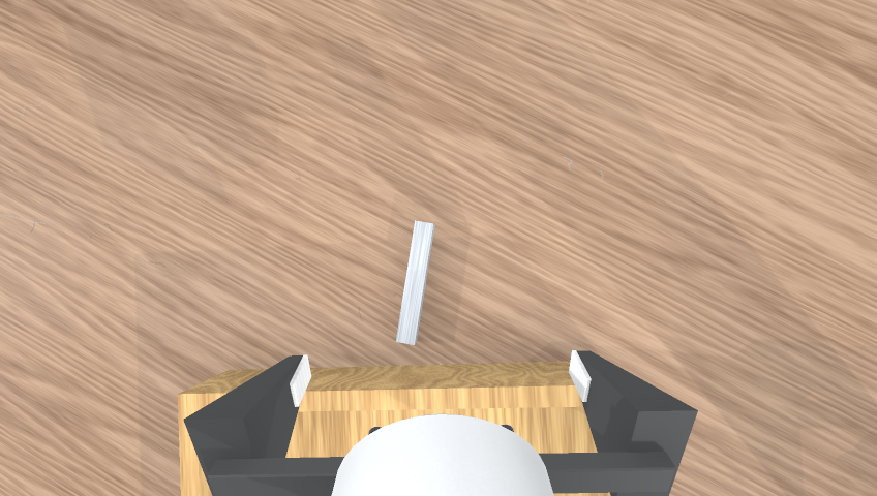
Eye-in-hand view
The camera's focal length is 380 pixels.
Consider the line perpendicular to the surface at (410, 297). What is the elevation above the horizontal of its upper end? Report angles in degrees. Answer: 90 deg
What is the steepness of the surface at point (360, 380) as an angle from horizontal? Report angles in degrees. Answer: 90 deg
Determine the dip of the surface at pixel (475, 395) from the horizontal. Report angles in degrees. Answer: 0 deg
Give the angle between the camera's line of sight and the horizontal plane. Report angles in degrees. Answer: 85 deg
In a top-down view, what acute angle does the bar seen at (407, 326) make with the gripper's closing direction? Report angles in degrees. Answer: 80 deg
